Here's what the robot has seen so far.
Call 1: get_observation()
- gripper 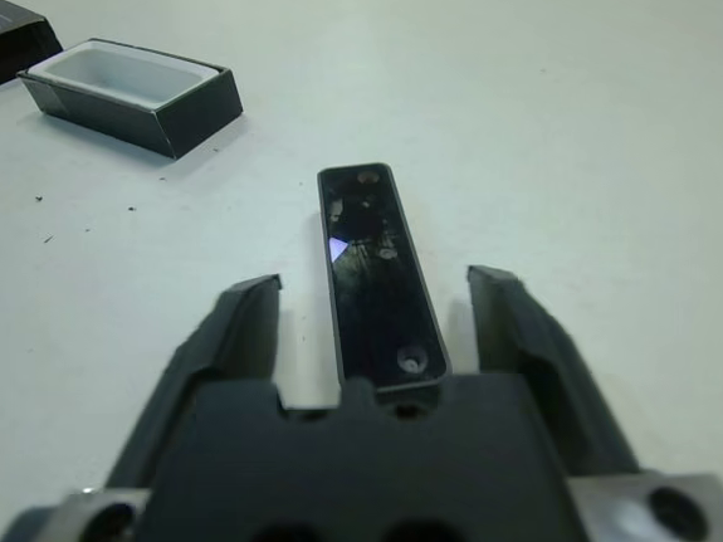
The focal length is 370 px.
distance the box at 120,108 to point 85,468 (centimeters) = 15
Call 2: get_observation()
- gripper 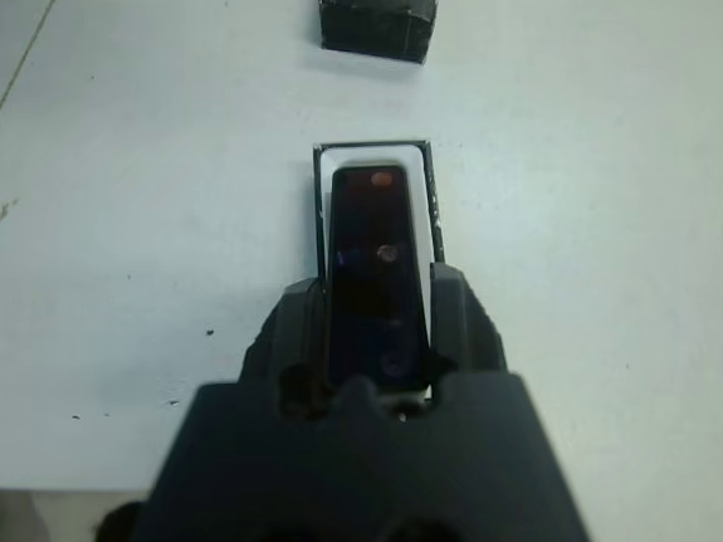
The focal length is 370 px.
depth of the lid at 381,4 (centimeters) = 18
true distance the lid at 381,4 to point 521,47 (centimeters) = 8
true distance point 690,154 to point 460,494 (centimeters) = 24
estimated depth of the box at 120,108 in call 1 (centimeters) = 17
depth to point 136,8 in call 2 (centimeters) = 20
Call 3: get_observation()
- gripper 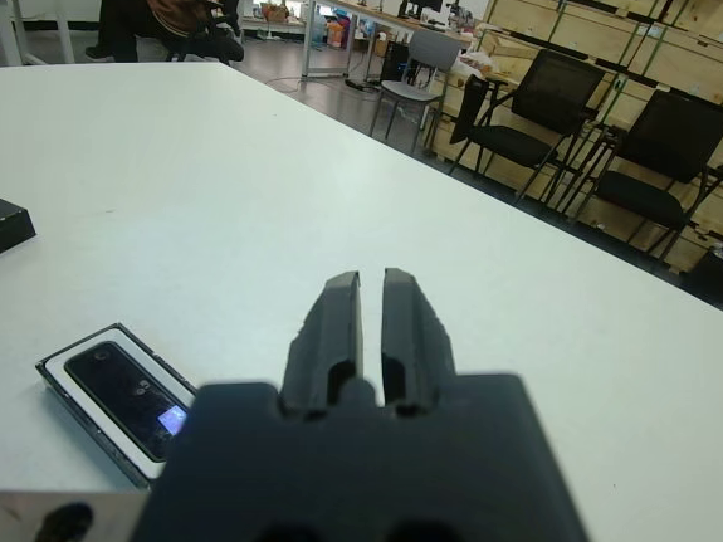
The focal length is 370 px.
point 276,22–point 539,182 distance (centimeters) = 386
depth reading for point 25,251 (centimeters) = 30
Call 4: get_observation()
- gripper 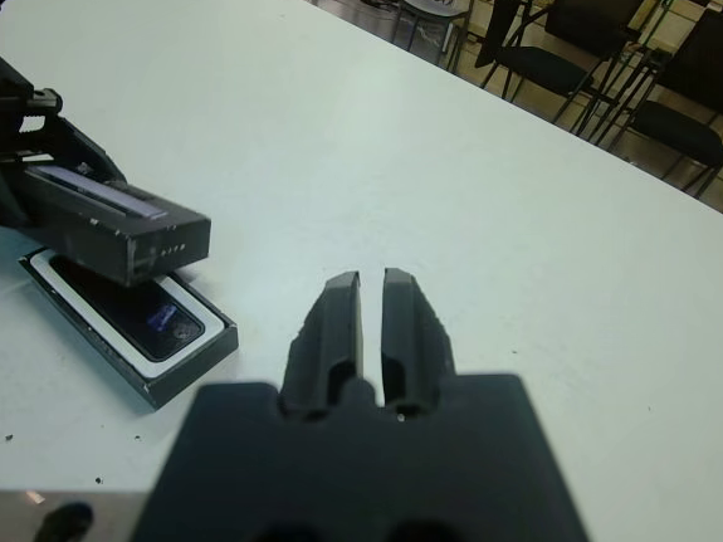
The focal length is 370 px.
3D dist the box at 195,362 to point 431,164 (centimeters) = 31
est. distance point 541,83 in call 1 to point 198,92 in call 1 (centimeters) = 18
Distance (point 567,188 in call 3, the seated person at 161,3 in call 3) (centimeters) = 285
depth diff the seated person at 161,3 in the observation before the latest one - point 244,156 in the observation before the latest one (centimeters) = 187
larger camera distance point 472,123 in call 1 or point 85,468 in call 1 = point 472,123 in call 1
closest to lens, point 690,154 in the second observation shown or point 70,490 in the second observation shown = point 70,490 in the second observation shown
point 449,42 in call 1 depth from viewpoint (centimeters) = 25
